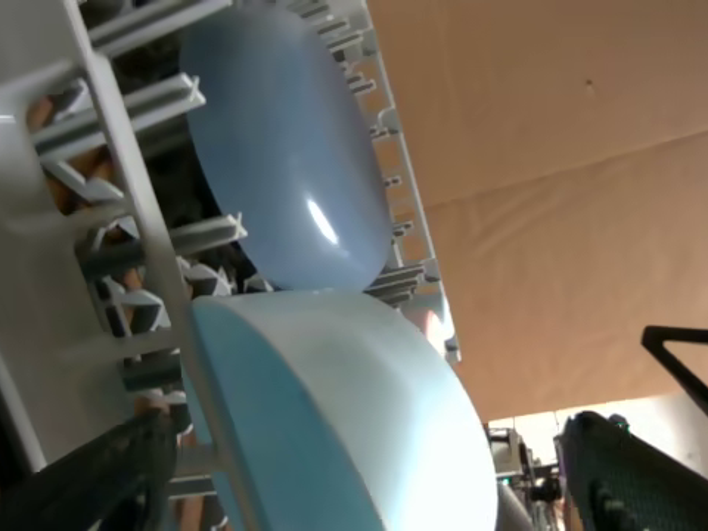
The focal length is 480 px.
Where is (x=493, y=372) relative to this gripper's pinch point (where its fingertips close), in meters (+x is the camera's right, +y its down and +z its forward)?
(0.248, 0.158, 0.756)

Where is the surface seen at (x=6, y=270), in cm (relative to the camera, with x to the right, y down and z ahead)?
(-10.6, 0.2, 15.0)

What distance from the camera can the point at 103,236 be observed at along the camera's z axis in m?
0.16

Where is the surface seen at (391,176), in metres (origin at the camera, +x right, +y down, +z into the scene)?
(0.047, -0.110, 0.593)

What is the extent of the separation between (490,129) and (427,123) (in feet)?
0.33

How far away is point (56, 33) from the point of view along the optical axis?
0.437 ft

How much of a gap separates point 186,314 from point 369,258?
0.17 metres

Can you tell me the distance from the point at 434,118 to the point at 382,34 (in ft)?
0.50

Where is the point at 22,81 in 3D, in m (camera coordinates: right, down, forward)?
(-0.093, -0.052, 0.138)

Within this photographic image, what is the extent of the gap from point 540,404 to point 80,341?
0.85 meters

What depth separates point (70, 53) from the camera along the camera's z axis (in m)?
0.13

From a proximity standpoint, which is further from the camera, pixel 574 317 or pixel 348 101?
pixel 574 317

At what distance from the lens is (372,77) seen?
557mm

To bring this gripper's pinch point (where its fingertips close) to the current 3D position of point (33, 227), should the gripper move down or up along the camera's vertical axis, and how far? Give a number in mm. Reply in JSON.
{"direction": "up", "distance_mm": 45}

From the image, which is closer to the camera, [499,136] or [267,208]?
[267,208]

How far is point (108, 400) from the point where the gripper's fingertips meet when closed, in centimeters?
10.0

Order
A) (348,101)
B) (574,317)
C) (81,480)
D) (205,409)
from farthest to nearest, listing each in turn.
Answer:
(574,317) > (348,101) > (205,409) > (81,480)

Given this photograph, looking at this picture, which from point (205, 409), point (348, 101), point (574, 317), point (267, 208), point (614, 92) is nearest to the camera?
point (205, 409)

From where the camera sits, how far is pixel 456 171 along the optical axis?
0.78 meters

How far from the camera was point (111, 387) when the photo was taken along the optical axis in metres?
0.15

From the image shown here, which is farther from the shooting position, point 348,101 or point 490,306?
point 490,306

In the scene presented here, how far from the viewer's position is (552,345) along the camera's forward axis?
813mm

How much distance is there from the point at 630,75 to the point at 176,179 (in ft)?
2.27

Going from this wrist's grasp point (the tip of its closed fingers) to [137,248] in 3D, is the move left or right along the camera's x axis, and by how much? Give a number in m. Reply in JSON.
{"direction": "left", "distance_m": 0.069}

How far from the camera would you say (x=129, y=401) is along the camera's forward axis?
0.16 meters

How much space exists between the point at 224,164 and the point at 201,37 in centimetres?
7.2

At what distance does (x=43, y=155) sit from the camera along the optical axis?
0.504 ft
